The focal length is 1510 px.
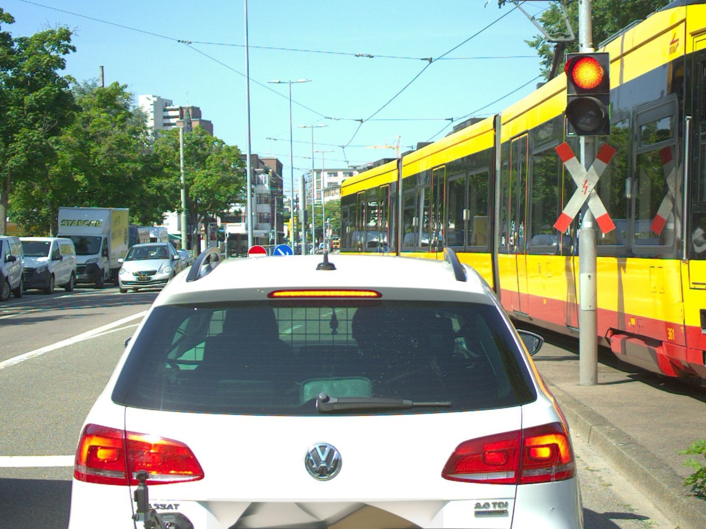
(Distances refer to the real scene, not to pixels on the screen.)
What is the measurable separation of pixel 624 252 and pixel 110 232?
46600mm

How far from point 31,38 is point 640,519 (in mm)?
51246

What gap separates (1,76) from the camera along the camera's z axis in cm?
5440

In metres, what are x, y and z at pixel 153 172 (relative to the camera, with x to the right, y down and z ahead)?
(-9.84, -4.52, 74.53)

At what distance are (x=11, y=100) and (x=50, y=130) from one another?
7.55 ft

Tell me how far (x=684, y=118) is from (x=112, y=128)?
54.8 meters

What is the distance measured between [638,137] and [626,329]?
1.82m

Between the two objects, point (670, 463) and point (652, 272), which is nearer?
point (670, 463)

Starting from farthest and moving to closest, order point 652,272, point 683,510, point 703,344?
point 652,272 > point 703,344 > point 683,510

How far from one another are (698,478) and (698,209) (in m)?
3.79

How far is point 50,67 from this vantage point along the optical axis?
182 ft

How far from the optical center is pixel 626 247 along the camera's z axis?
13.8m

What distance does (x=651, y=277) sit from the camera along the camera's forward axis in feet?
43.8

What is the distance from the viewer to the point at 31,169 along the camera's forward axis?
55.3m

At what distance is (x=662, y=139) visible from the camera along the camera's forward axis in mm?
12865

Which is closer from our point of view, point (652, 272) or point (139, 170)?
point (652, 272)

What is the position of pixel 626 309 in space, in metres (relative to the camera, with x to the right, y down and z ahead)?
(2.60, 0.42, 14.30)

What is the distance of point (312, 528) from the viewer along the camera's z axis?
14.7 feet

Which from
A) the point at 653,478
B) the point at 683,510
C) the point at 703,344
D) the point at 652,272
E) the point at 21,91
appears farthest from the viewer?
the point at 21,91

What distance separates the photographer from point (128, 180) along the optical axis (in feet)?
243

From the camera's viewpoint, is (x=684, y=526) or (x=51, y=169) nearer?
(x=684, y=526)

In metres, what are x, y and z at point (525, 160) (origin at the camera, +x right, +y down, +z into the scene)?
(2.38, -1.42, 20.74)

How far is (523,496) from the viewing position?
4.47 m
